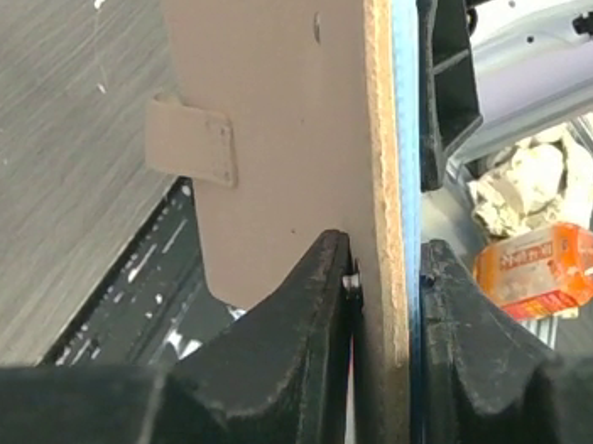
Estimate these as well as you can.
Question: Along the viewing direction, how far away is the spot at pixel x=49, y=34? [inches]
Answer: about 23.5 inches

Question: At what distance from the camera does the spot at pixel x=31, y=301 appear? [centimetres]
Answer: about 52.5 centimetres

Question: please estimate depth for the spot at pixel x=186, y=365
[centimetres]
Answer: about 8.3 centimetres

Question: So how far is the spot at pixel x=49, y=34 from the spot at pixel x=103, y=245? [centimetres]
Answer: about 17.5 centimetres

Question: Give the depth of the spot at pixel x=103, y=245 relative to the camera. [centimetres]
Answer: about 57.7 centimetres

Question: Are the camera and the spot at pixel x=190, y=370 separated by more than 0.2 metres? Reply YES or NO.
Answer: NO

